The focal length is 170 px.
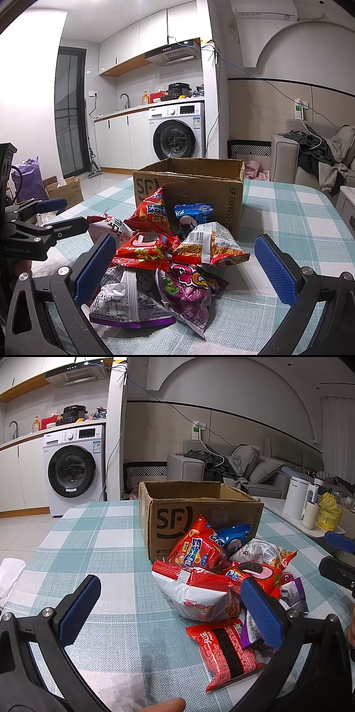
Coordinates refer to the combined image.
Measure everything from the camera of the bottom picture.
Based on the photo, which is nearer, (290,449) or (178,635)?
(178,635)

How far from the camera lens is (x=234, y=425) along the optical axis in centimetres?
236.2

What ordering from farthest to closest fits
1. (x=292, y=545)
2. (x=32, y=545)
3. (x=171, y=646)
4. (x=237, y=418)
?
(x=237, y=418), (x=32, y=545), (x=292, y=545), (x=171, y=646)

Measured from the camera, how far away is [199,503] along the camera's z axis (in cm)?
30.2

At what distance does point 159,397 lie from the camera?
6.470 feet

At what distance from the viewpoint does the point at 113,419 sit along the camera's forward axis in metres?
1.521

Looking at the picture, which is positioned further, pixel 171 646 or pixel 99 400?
pixel 99 400

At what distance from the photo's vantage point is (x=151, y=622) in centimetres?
22.2

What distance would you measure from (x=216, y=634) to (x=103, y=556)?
282 mm

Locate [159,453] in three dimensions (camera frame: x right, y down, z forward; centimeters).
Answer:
(-27.0, -127.2, 241.8)

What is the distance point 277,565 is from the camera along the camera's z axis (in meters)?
0.249

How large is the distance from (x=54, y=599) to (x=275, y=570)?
0.363m

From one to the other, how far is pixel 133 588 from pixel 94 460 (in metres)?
1.906

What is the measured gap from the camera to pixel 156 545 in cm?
32.5

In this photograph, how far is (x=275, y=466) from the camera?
200.9 centimetres

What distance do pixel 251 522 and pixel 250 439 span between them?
9.886 feet

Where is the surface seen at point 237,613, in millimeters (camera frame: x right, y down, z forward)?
(84, 111, 208)
